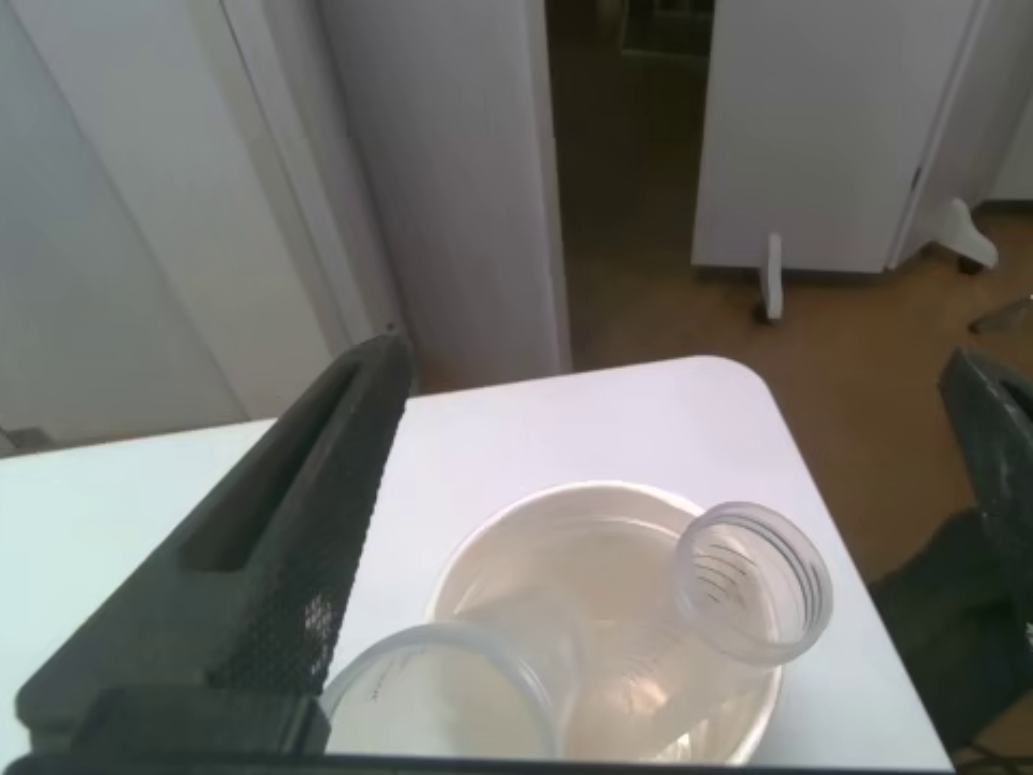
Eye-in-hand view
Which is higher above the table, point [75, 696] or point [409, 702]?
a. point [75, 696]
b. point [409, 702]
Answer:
a
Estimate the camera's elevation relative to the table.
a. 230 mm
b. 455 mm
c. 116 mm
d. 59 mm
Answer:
a
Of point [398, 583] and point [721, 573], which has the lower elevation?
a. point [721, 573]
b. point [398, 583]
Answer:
b
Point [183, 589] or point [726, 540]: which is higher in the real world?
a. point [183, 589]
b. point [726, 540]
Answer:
a
